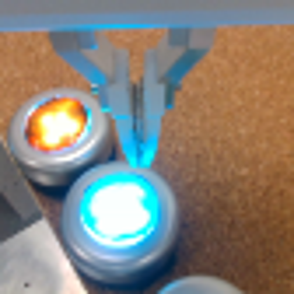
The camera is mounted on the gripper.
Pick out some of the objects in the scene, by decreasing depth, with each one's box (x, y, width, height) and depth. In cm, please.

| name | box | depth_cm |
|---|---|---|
| round silver push light | [7, 88, 105, 98] | 23.1 |
| round silver push light | [63, 161, 115, 126] | 19.6 |

